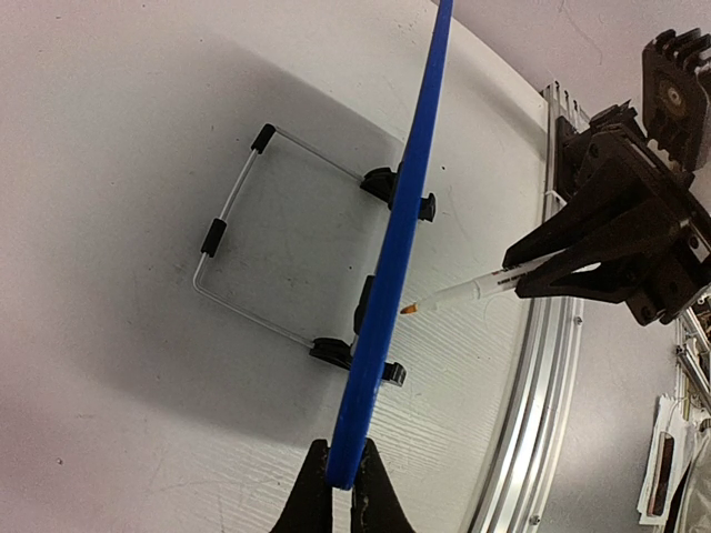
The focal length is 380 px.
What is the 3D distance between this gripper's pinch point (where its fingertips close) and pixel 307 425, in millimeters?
171

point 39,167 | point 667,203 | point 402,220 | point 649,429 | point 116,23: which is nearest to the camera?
point 402,220

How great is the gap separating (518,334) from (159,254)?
13.63 inches

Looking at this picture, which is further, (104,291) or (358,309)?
(358,309)

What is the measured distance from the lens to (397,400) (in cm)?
28.4

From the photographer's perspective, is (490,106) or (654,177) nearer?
(654,177)

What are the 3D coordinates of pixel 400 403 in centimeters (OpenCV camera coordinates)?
(4.3, 11.5, 28.5)

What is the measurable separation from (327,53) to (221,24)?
0.394ft

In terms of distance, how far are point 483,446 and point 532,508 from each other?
102 millimetres

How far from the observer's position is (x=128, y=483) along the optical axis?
0.607ft

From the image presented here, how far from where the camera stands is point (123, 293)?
223mm

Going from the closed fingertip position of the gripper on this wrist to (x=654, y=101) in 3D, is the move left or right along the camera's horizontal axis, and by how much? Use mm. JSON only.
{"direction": "right", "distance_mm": 126}

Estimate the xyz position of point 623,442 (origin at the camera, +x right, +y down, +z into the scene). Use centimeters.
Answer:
(41.1, 27.1, 41.0)

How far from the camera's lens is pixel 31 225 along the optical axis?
0.20 m

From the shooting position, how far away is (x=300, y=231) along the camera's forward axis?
29.5 centimetres

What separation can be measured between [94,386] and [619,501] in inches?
25.74

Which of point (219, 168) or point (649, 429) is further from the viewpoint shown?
point (649, 429)

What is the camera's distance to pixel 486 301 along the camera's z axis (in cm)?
35.9

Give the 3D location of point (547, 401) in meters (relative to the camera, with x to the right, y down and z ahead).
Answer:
(0.216, 0.152, 0.348)

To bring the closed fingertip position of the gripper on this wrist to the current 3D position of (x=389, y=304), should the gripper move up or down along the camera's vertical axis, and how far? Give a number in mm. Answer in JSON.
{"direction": "up", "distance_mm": 44}

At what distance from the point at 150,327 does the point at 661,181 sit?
1.012 feet

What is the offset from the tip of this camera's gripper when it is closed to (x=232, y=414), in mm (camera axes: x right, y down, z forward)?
(-76, 52, 137)

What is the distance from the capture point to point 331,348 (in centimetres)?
26.9

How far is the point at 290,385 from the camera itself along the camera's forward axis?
0.831ft

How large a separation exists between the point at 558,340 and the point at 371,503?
15.75 inches

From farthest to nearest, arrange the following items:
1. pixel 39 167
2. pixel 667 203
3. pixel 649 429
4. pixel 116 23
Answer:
pixel 649 429 > pixel 116 23 > pixel 39 167 > pixel 667 203

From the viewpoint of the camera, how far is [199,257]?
254mm
